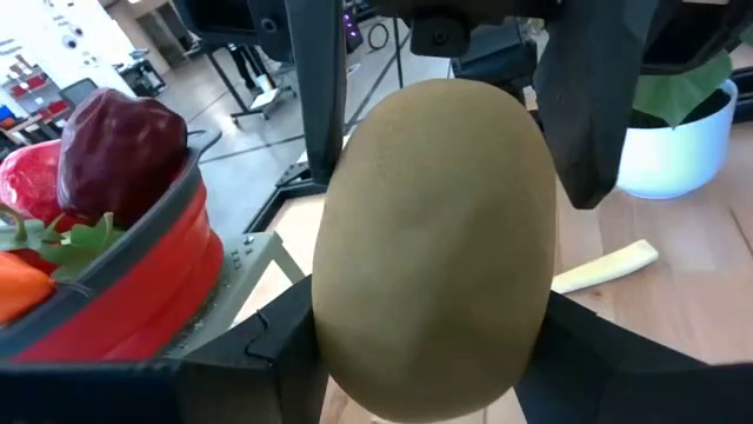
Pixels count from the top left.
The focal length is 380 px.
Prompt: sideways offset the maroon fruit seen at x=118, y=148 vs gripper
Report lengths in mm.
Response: left by 160

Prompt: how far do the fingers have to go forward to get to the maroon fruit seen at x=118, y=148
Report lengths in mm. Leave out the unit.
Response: 118

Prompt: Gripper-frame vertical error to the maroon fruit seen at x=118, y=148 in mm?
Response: up by 17

